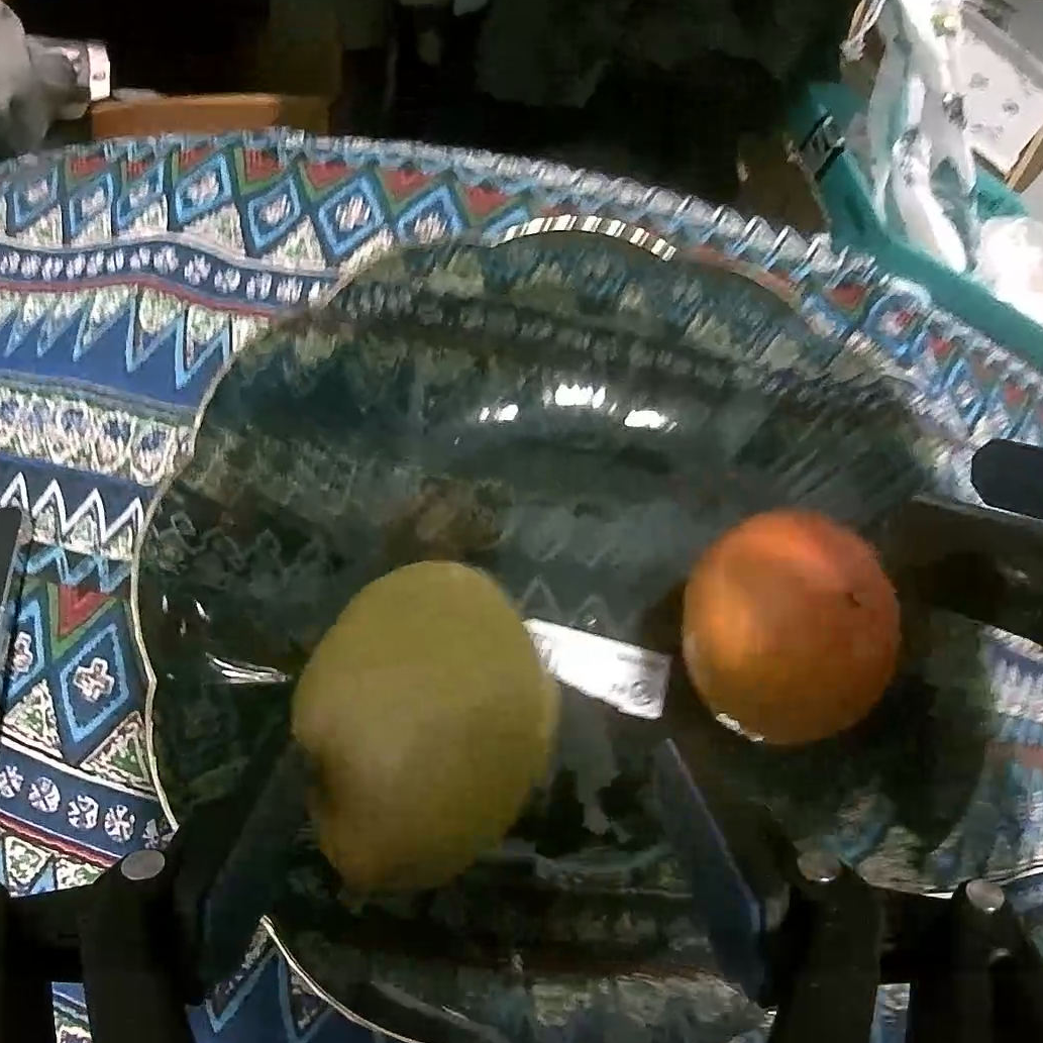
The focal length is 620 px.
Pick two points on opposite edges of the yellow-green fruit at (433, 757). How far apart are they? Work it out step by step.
Physical size ≈ 6.3 cm
Opposite edges: (350, 601), (483, 851)
Apparent size = sqrt((483 - 350)^2 + (851 - 601)^2) = 283 px
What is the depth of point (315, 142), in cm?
23.2
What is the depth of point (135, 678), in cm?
17.2
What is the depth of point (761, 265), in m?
0.245
